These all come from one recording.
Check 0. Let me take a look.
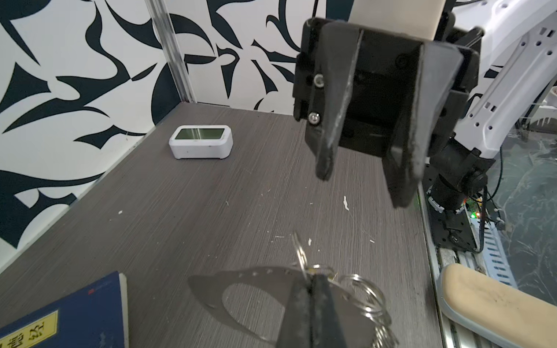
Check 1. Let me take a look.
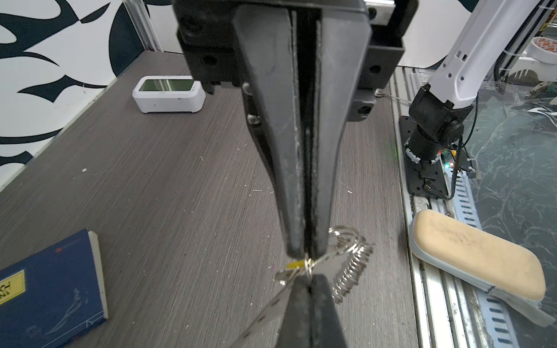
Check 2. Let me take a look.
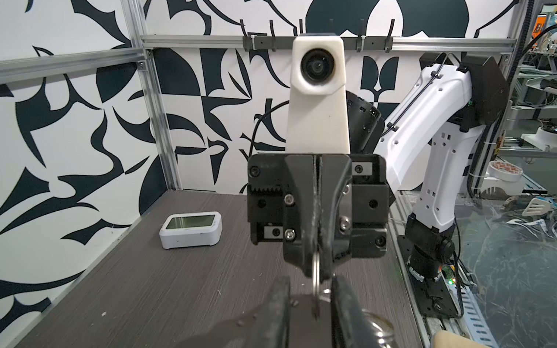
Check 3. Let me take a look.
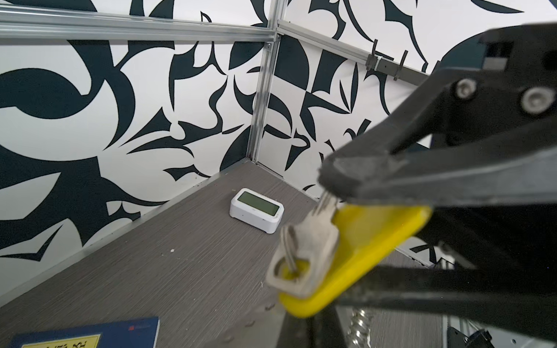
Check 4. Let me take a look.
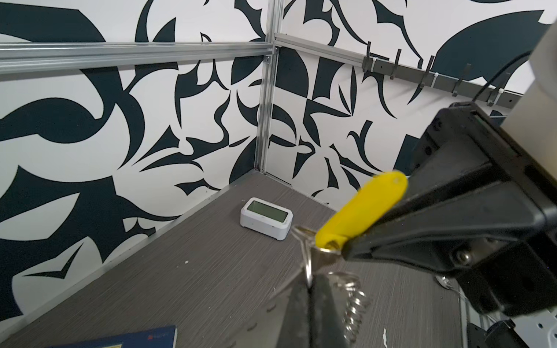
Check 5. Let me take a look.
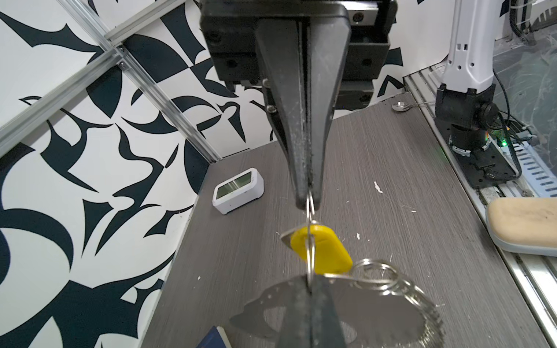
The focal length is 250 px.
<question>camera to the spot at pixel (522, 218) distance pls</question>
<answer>Approximately 30.9 centimeters.</answer>
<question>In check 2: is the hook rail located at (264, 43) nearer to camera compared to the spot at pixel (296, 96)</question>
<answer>Nope.</answer>
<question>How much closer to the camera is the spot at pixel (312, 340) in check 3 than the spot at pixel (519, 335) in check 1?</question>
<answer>24.1 centimeters.</answer>
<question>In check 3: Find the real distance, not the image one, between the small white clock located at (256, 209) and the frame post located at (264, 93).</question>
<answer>Approximately 38.4 centimeters.</answer>
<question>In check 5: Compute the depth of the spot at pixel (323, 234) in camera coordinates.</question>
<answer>Approximately 10.8 centimeters.</answer>
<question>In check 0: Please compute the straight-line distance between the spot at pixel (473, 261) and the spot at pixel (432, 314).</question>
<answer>Approximately 12.2 centimeters.</answer>
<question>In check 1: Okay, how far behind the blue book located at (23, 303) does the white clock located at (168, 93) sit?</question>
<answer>Approximately 18.2 centimeters.</answer>
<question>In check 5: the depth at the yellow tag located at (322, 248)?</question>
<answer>Approximately 11.3 centimeters.</answer>
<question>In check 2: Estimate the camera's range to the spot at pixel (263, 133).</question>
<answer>Approximately 80.8 centimeters.</answer>
